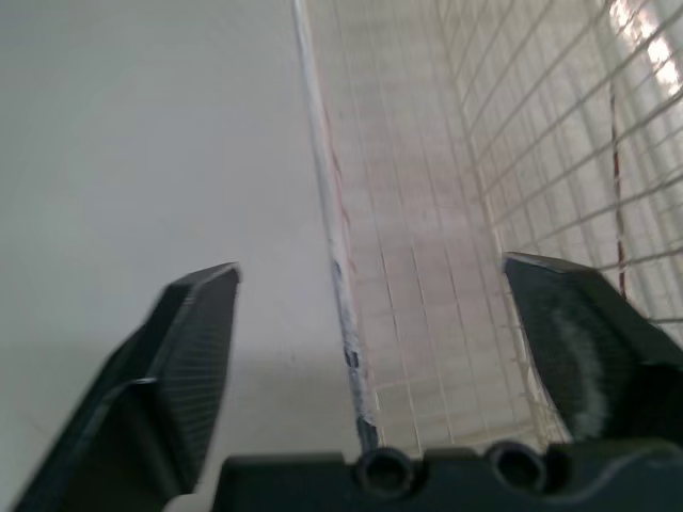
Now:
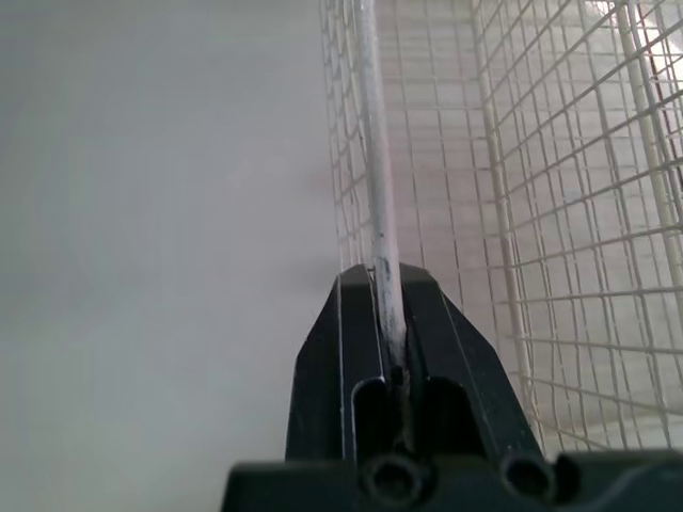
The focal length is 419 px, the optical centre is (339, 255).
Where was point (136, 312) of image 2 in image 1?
[30, 208]
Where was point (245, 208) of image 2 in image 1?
[148, 124]
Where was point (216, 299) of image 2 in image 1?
[105, 205]
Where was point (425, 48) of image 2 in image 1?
out of view
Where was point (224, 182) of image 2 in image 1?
[132, 98]
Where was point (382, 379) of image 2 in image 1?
on the gripper
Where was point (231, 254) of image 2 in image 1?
[127, 165]
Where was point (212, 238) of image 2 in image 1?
[112, 149]
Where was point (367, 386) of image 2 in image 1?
on the gripper
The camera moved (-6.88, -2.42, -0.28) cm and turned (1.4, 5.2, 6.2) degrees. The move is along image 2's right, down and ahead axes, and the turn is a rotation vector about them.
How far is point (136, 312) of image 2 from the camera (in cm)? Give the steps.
Match in image 1: (30, 208)
Lens distortion: small
Corrected for the turn = (30, 208) rotated by (-1.4, -5.2, -6.2) degrees = (-36, 253)
Disparity in x = -36 - 136 = -172 px
Pixels from centre = -36 - 339 = -375 px
Depth = (focal length * move right - pixels from centre * move ahead) / disparity = (419 * (-6.88) - (-375) * (-0.28)) / (-172) = (-2882.72 - 105) / (-172) = -2987.72 / (-172) = 17.4 cm
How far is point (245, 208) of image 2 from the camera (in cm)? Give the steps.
Match in image 1: (148, 124)
Lens distortion: small
Corrected for the turn = (148, 124) rotated by (-1.4, -5.2, -6.2) degrees = (88, 153)
Disparity in x = 88 - 245 = -157 px
Pixels from centre = 88 - 339 = -251 px
Depth = (focal length * move right - pixels from centre * move ahead) / disparity = (419 * (-6.88) - (-251) * (-0.28)) / (-157) = (-2882.72 - 70.28) / (-157) = -2953 / (-157) = 18.8 cm
